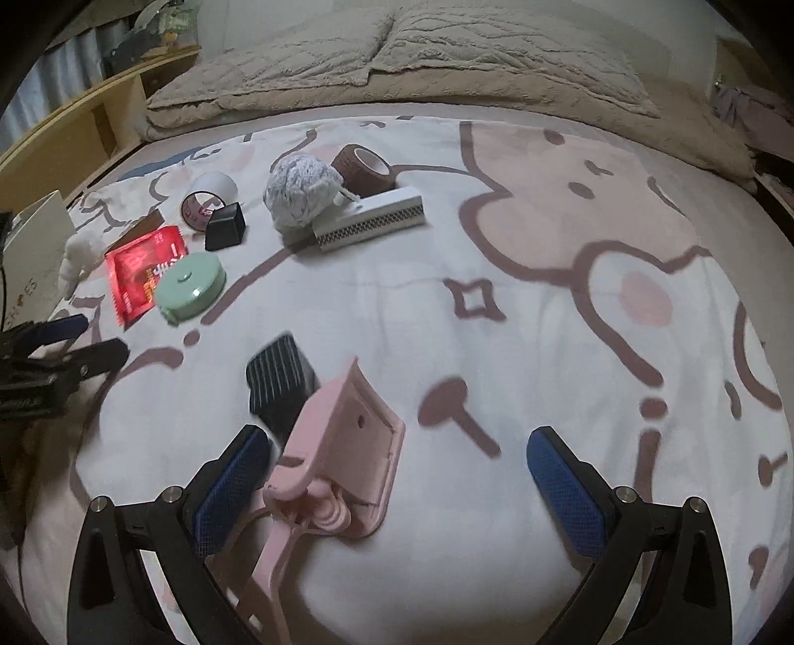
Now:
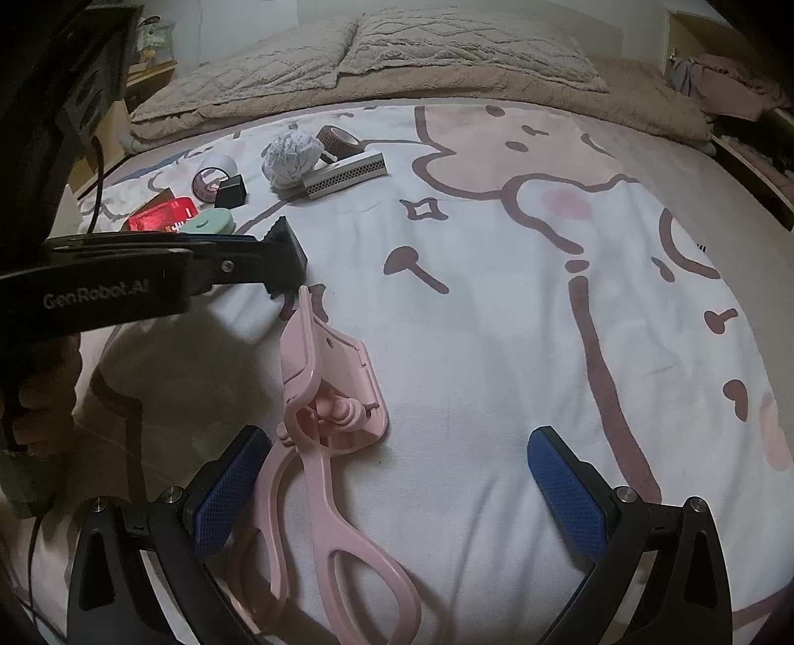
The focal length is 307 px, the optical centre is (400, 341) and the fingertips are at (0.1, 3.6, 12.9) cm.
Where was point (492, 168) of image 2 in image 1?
[557, 227]
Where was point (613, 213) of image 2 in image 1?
[693, 314]
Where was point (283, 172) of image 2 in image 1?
[285, 216]
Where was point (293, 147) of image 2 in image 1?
[298, 182]
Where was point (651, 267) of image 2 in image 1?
[724, 400]
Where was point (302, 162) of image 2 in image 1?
[311, 204]
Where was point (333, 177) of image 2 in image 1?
[353, 225]
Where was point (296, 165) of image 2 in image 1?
[303, 208]
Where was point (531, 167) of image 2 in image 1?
[602, 228]
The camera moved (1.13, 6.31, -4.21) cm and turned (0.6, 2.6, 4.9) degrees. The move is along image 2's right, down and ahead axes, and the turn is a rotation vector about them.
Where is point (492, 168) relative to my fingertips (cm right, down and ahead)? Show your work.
In image 1: (557, 227)
Lens distortion: too large to triangulate
Estimated depth ≈ 21.5 cm
Right of the camera ≈ 7.6 cm
Down from the camera ≈ -14.2 cm
From the fingertips = (right, down, depth) − fingertips = (7.6, -14.2, 21.5) − (0.1, 3.6, 12.9) = (7.5, -17.8, 8.6) cm
If I closed now, would that point be between the fingertips? no
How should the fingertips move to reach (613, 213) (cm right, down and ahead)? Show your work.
In image 1: (693, 314)
Lens distortion: too large to triangulate
Estimated depth ≈ 17.1 cm
Right of the camera ≈ 15.8 cm
Down from the camera ≈ -9.5 cm
From the fingertips = (right, down, depth) − fingertips = (15.8, -9.5, 17.1) − (0.1, 3.6, 12.9) = (15.7, -13.1, 4.2) cm
If I closed now, would that point be between the fingertips? no
